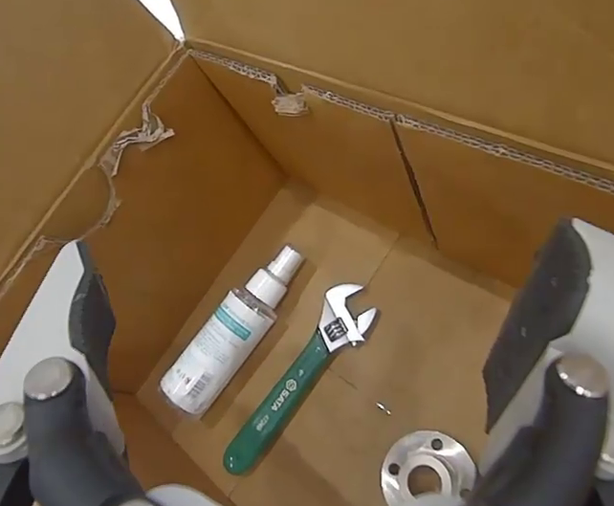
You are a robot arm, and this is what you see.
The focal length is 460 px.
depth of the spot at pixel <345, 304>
It's about 332 millimetres away.
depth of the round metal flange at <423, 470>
It's about 266 millimetres away.
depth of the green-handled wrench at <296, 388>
It's about 320 millimetres away.
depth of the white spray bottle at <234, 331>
It's about 321 millimetres away.
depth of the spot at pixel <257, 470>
It's about 320 millimetres away.
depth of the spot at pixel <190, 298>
It's about 373 millimetres away.
